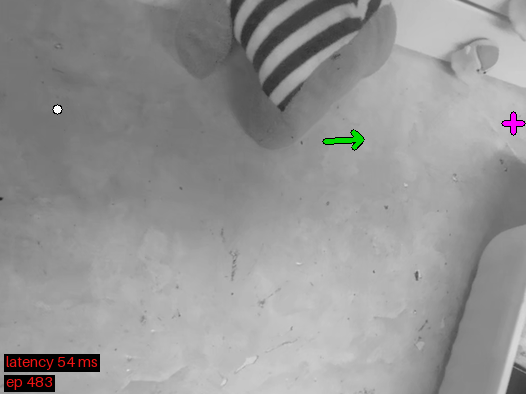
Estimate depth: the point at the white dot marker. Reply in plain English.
It's about 23.0 cm away.
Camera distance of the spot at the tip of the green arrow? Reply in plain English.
The depth is 26.4 cm.
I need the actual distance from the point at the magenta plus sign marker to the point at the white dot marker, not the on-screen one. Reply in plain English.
Around 32.7 cm, point to point.
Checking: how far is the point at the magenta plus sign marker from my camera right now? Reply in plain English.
That's 29.8 cm.
